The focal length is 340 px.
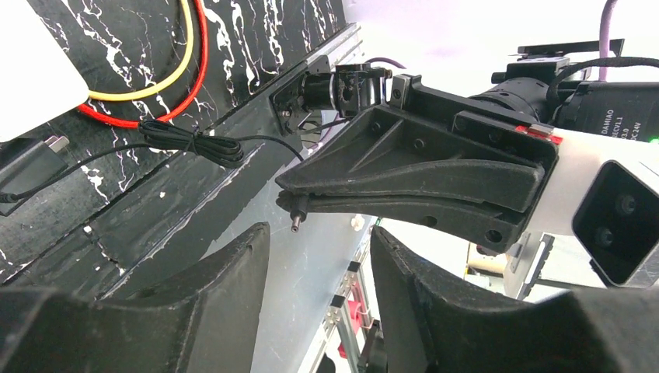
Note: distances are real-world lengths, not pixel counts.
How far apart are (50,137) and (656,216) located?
36.3cm

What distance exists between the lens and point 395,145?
190 millimetres

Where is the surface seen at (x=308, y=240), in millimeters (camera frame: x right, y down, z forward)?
(-29, 97, 645)

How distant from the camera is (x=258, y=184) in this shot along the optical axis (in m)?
0.49

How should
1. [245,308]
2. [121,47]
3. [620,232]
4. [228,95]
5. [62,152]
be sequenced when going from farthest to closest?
[228,95] → [121,47] → [62,152] → [620,232] → [245,308]

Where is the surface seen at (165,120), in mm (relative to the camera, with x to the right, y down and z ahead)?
(-158, -70, 336)

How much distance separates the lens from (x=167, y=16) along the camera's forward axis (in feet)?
1.09

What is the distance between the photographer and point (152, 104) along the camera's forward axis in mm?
329

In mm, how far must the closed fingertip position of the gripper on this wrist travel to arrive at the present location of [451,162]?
71

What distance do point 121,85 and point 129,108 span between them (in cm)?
2.0

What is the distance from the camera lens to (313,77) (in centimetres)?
54.5

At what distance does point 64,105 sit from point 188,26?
0.16 m

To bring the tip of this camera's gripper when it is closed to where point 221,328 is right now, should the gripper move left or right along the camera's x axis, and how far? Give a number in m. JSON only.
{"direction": "left", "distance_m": 0.021}

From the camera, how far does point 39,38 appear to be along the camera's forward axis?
0.21m

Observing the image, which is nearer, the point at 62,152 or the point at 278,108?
the point at 62,152

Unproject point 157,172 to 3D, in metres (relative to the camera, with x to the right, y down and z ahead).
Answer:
(-0.171, -0.018, 0.344)

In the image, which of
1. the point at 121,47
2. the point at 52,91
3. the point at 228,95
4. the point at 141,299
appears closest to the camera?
the point at 141,299

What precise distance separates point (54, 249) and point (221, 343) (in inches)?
10.53

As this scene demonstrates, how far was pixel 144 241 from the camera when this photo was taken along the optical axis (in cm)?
33.6

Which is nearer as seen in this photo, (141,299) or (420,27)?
(141,299)

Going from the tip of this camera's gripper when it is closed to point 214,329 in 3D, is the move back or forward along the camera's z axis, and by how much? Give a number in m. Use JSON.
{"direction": "back", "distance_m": 0.076}

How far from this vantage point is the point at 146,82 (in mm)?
320

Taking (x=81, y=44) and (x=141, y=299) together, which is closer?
(x=141, y=299)

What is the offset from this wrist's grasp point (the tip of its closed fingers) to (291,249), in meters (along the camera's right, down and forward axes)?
(-0.055, 0.088, 0.442)

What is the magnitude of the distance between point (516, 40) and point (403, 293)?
28.87 inches

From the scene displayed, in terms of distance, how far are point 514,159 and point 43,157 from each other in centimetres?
31.1

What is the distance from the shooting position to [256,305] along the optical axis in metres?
0.12
